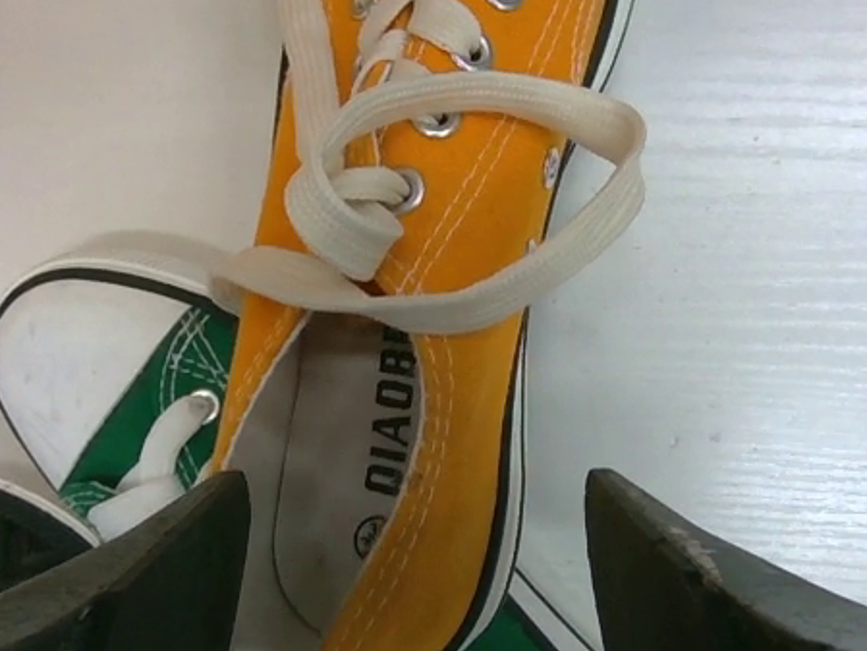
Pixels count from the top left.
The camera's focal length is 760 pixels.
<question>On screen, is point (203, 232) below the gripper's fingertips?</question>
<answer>No</answer>
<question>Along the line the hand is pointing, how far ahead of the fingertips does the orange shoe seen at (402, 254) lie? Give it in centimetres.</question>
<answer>Roughly 2.5 centimetres</answer>
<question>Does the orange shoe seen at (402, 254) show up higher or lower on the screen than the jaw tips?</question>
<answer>Higher</answer>
